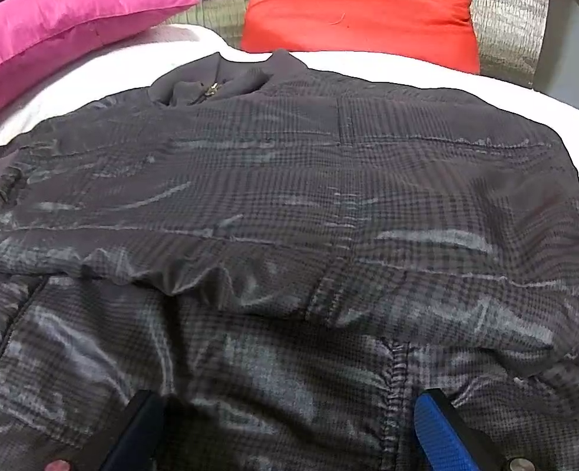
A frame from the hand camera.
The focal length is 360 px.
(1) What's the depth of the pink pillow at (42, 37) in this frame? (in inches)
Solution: 12.1
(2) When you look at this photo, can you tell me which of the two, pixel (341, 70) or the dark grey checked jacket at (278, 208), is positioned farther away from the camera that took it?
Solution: pixel (341, 70)
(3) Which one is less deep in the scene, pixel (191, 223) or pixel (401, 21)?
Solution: pixel (191, 223)
